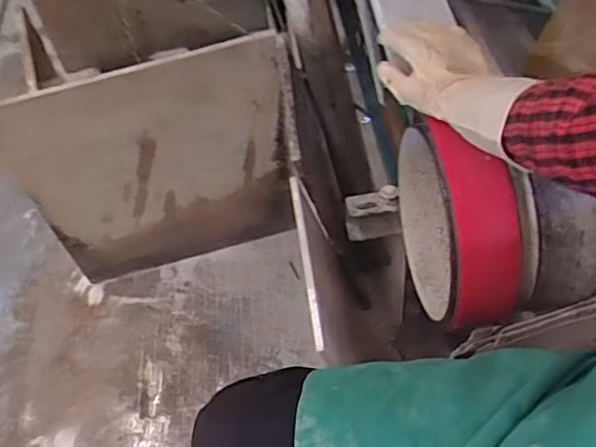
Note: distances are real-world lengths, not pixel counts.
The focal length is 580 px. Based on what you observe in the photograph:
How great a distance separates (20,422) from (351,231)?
0.86 meters

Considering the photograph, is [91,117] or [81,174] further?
[81,174]

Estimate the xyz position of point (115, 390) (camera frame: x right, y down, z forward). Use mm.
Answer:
(-415, 380, 1326)

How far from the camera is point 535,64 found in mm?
1272

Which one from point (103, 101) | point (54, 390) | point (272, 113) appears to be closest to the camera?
point (103, 101)

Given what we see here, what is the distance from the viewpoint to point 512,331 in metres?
0.71

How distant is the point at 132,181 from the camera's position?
126.0cm

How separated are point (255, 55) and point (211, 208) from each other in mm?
444

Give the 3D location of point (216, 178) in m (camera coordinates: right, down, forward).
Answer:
(-0.185, -0.102, 1.319)

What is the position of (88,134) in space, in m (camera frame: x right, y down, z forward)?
(-0.404, -0.171, 1.126)

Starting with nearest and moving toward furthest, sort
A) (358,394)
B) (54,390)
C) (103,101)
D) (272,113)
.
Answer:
1. (358,394)
2. (103,101)
3. (272,113)
4. (54,390)

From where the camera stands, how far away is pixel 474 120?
0.60m

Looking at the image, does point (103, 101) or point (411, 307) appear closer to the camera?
point (103, 101)

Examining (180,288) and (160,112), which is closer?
(160,112)

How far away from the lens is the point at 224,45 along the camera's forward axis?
3.370 ft

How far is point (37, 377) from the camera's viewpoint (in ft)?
4.45

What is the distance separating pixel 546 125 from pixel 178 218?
3.313 ft

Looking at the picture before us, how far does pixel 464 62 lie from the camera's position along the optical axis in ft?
2.22

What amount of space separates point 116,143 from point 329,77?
1.459 feet

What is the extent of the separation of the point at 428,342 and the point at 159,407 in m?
0.62

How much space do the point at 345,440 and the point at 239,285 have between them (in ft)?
3.13

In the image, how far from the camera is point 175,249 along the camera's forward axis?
145.2 centimetres

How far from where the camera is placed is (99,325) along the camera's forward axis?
4.658 feet
